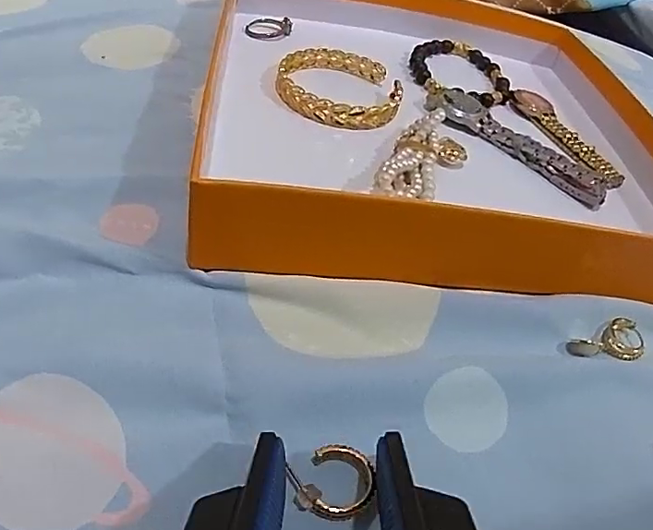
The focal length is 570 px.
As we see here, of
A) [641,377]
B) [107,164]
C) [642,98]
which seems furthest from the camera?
[642,98]

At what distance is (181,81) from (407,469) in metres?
0.195

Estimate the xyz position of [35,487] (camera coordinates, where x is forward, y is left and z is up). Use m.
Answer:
(0.108, 0.066, -0.049)

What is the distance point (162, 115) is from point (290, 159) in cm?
5.6

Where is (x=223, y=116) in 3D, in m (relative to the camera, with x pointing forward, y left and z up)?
(0.218, 0.041, 0.059)

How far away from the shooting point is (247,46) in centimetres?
26.7

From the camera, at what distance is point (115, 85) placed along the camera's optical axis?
0.736 ft

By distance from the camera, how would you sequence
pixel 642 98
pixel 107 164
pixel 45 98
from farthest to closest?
1. pixel 642 98
2. pixel 45 98
3. pixel 107 164

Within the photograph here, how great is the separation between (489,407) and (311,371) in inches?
1.95

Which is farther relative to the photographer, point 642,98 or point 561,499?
point 642,98

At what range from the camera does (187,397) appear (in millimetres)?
133

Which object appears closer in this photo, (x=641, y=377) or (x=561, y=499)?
(x=561, y=499)

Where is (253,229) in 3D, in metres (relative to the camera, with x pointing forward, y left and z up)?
(0.151, 0.019, 0.010)

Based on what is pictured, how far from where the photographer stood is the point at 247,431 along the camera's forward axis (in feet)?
0.427

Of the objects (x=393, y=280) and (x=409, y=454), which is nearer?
(x=409, y=454)

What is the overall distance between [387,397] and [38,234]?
0.376ft

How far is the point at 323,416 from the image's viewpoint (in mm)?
137

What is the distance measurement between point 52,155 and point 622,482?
0.214 metres

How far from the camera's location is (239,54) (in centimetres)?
26.0

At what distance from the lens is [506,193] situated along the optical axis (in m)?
0.218

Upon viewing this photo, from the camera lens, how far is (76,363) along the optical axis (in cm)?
13.3

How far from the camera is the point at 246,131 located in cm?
21.3

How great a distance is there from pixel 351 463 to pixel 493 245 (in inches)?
2.97
